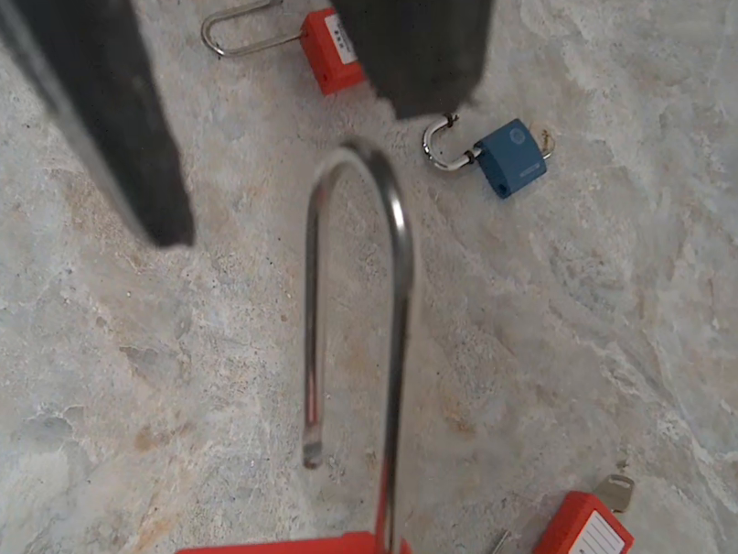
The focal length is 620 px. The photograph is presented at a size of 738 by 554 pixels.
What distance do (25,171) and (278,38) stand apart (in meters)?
0.160

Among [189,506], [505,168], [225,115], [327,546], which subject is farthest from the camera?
[505,168]

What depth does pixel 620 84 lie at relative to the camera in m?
0.484

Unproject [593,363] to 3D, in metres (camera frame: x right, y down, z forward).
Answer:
(0.140, 0.056, 0.420)

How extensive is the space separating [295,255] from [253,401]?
8.0cm

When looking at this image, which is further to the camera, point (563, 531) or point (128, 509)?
point (563, 531)

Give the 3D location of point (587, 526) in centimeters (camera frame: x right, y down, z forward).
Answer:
(12.2, 13.6, 36.5)

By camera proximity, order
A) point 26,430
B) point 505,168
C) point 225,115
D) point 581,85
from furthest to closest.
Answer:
point 581,85
point 505,168
point 225,115
point 26,430

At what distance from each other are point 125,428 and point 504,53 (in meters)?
0.333

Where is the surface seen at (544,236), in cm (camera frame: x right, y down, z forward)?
(11.0, -2.1, 42.5)

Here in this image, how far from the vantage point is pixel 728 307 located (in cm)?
48.4

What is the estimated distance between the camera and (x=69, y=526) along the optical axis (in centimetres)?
26.5

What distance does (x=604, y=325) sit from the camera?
431mm

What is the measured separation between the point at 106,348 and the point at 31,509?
0.078 metres

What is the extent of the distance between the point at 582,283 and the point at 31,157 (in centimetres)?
34.1

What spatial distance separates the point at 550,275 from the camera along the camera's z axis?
42.0cm

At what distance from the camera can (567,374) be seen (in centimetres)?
40.9

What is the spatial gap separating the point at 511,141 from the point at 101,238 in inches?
10.05

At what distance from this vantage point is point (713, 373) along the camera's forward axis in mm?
465

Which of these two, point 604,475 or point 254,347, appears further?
point 604,475

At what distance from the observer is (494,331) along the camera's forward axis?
0.392 meters

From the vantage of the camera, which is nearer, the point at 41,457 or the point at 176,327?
the point at 41,457

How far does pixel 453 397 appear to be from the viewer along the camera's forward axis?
0.370 m
